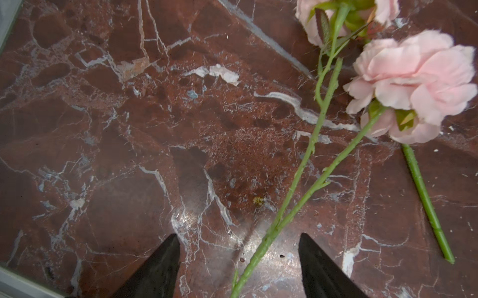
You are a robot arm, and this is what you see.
The green stem at 412,162 sits 0.180 m from the gripper's fingertips.
Laterally, the flower at 417,73 lies away from the gripper tips by 0.123 m to the right.
Aligning the fingers with the flower at 417,73, as seen in the wrist camera, takes a vertical move of 0.079 m up.
From the viewpoint of this photo, the flower at 417,73 is 0.114 m away.
